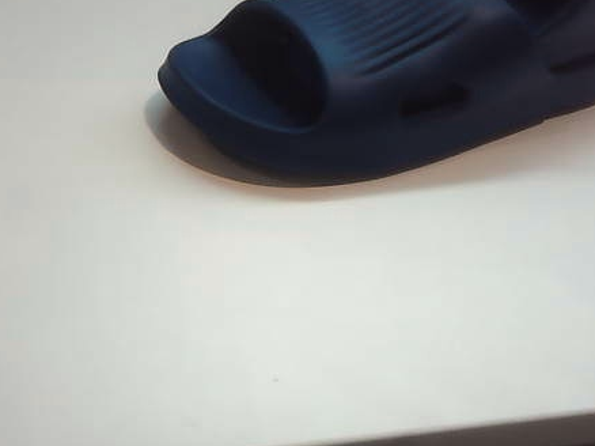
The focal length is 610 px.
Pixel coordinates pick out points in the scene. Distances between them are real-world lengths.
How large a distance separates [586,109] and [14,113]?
1.023ft

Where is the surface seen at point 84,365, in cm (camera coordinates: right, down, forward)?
(-7.3, 4.9, 20.7)

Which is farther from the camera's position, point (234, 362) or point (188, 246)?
point (188, 246)

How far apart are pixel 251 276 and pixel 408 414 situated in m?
0.080

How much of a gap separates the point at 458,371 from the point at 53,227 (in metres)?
0.170

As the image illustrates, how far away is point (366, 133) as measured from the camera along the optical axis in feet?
0.922

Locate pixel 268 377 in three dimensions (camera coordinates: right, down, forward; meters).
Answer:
(-0.010, 0.054, 0.211)

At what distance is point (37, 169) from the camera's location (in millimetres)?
278

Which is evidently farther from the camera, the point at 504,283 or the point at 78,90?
the point at 78,90

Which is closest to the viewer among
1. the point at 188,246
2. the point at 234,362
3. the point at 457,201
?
the point at 234,362

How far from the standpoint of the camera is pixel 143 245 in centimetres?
25.1

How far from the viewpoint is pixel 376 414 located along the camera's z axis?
0.672ft

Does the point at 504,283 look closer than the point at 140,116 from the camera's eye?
Yes

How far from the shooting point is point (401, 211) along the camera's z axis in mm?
284

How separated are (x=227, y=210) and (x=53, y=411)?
114mm

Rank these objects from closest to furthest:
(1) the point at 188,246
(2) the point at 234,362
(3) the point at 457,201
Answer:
(2) the point at 234,362 → (1) the point at 188,246 → (3) the point at 457,201

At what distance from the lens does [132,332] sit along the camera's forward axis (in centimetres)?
21.8

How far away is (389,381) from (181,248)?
9.9 cm

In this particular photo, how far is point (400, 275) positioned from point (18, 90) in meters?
0.217

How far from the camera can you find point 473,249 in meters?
0.270

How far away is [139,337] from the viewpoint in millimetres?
217

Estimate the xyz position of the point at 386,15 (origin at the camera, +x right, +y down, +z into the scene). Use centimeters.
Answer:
(4.0, -9.4, 28.9)

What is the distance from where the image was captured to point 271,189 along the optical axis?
0.285m
